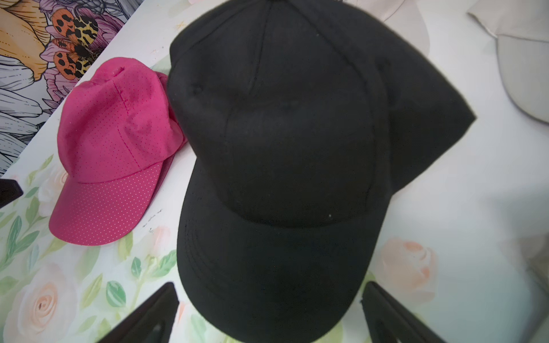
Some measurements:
- Which way should you move, and how far in each direction, so you point directly at the pink cap (cm)? Answer in JSON. Use signs: + is right and down.
- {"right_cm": -16.9, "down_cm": -3.0}
- fingertips to the pink cap, forward component along the approach axis only (cm)? Answer in JSON.
- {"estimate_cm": 14.8}
